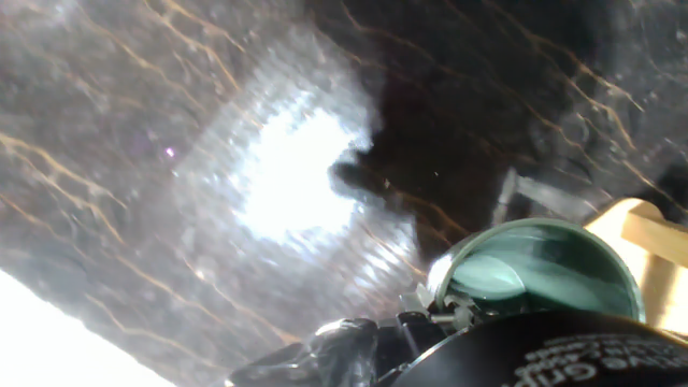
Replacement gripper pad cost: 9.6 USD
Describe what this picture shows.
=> A dark marbled surface with golden-brown veins and a bright glare, with a greenish round container, a light wooden object and part of a black gripper near the bottom right.
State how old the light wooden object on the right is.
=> I can't tell its age from the photo.
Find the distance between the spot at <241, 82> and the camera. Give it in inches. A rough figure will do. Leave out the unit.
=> 14
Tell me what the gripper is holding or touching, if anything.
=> The gripper appears to be at the rim of a greenish, see-through round container, though it's unclear whether it is holding it.
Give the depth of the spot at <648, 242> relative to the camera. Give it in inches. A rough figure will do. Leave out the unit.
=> 13
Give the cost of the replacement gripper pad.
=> 9.6 USD
